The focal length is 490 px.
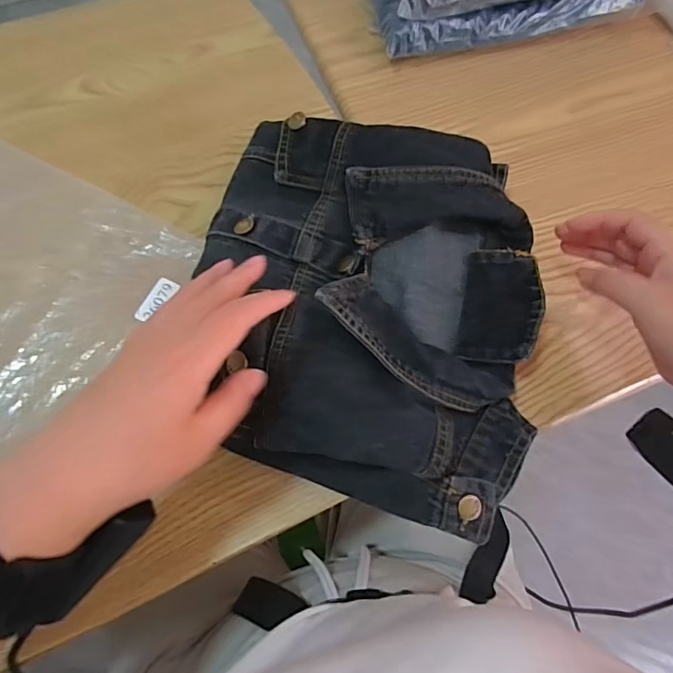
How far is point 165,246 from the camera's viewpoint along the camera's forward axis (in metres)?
0.428

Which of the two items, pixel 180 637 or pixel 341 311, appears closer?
pixel 341 311

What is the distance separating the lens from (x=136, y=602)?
344 millimetres

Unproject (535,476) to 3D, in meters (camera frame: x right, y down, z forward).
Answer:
(0.463, 0.317, 1.145)

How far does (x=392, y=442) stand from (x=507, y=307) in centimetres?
13.2

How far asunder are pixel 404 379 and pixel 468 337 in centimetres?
6.3

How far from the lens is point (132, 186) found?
0.449 m

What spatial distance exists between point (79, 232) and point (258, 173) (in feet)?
0.548

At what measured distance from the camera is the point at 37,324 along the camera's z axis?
0.401 m

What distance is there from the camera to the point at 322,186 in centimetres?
39.1

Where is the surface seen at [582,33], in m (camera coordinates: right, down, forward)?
(0.277, -0.341, 0.519)

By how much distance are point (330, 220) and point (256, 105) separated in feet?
0.629

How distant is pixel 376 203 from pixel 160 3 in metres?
0.376

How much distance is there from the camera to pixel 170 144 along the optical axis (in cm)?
46.7

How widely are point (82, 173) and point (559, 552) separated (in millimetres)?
1149

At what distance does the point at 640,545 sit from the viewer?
1.005 m

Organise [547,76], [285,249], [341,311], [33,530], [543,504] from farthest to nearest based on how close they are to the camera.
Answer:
1. [543,504]
2. [547,76]
3. [285,249]
4. [341,311]
5. [33,530]

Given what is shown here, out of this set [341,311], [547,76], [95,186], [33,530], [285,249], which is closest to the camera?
[33,530]

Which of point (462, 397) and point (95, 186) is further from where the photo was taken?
point (95, 186)

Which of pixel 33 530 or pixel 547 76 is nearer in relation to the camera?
pixel 33 530

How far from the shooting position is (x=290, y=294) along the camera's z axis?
290mm

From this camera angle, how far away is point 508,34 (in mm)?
491

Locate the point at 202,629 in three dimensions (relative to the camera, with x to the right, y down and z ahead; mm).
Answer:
(-126, 275, 489)
